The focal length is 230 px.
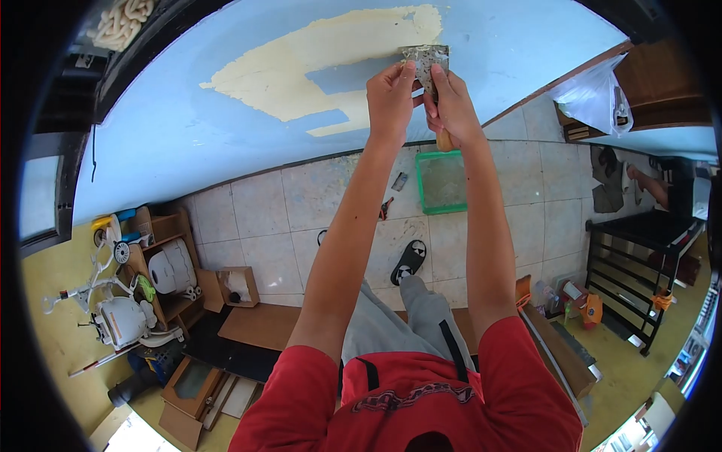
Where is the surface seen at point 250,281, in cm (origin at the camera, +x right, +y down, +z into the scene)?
(-83.8, 36.1, 137.5)

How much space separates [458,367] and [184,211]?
1.979 m

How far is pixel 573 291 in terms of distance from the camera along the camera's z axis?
1.104 m

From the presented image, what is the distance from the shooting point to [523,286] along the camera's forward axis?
129.6 centimetres

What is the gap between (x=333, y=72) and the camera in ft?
1.036

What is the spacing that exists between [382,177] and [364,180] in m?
0.025

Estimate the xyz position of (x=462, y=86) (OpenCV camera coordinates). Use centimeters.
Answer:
(12.5, -20.0, 26.6)

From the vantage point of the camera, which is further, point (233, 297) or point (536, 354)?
point (233, 297)

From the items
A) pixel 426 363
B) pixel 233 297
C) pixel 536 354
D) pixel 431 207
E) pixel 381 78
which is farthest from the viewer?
pixel 233 297

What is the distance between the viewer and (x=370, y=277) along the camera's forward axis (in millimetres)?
1434

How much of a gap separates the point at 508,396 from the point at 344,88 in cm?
55.6

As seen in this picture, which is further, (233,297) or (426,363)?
(233,297)

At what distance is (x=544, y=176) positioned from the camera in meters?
1.183

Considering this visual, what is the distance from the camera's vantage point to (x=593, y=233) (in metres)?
1.212

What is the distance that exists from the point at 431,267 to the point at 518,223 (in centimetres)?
62.1

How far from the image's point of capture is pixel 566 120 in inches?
40.44

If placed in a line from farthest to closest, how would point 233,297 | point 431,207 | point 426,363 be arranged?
point 233,297 > point 431,207 > point 426,363

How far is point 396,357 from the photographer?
0.474 meters

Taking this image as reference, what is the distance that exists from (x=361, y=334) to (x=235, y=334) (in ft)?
3.482

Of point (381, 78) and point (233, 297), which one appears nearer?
point (381, 78)

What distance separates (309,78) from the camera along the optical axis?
323 mm

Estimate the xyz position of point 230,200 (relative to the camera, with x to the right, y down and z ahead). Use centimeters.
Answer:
(-98.4, -18.9, 135.5)

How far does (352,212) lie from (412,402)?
0.271 metres
